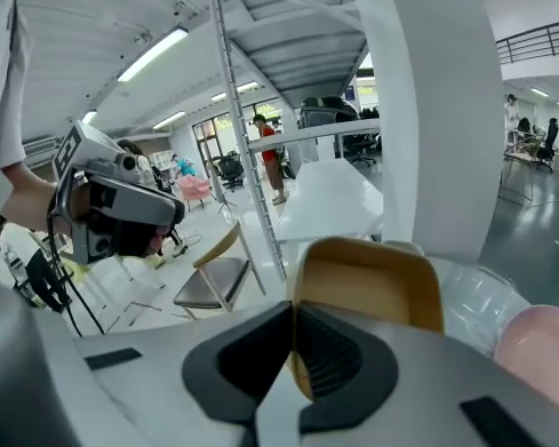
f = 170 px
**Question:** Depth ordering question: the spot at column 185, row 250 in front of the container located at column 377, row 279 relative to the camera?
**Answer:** no

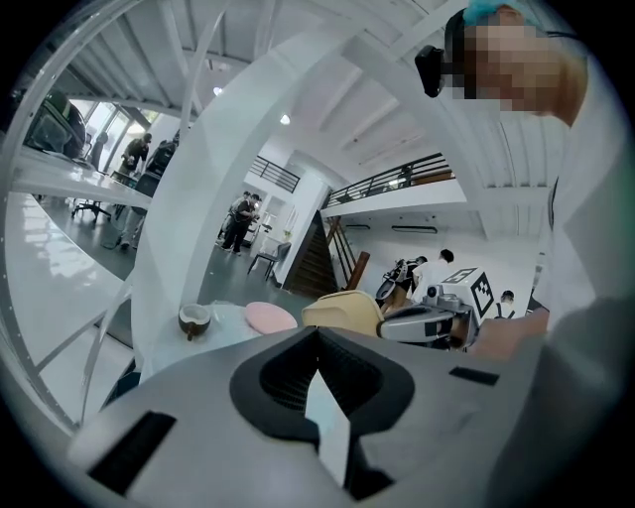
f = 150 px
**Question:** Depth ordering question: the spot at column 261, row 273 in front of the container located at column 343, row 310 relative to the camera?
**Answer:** no

